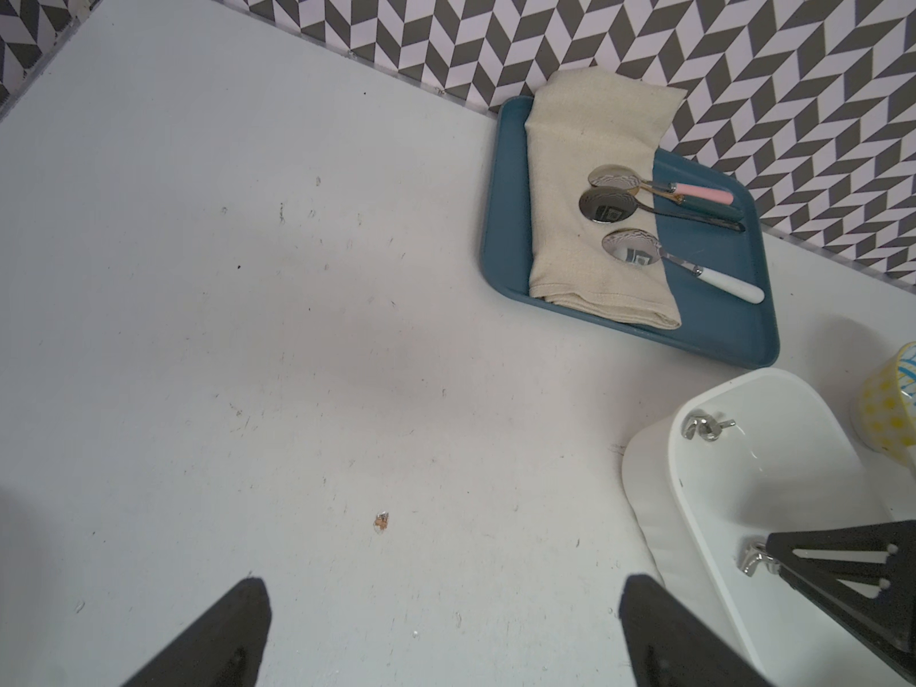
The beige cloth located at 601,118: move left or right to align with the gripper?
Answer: left
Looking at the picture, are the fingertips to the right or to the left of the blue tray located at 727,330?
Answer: left
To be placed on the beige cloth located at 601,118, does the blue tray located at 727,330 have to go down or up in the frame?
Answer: up
